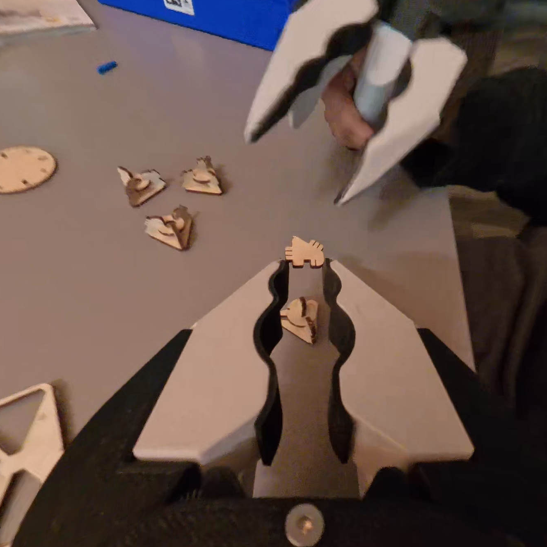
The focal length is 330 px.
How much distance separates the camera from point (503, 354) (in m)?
0.27

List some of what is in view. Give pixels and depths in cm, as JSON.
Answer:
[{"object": "small notched wooden cutout", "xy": [303, 252], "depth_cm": 14.1}, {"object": "triangular wooden assembly", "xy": [300, 319], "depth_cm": 19.5}, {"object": "grey counter", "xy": [44, 289], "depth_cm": 21.6}]

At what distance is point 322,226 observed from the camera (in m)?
0.25

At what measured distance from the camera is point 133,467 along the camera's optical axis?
6.2cm

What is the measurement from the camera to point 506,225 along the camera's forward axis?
1199mm

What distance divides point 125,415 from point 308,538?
4.5 cm

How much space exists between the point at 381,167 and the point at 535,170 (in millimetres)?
209

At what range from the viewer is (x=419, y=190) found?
274 mm

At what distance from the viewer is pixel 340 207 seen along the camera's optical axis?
261 mm

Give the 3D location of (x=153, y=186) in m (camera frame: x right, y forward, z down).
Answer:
(-0.087, 0.267, -0.063)

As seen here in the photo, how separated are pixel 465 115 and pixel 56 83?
0.38 meters

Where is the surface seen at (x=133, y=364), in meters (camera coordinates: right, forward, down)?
(-0.074, 0.185, 0.050)

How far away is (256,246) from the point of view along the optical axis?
23.7cm

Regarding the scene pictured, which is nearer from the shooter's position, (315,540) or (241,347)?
(315,540)

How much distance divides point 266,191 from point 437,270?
0.474ft

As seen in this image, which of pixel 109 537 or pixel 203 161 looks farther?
pixel 203 161

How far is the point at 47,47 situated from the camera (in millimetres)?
413

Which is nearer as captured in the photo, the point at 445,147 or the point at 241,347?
the point at 241,347
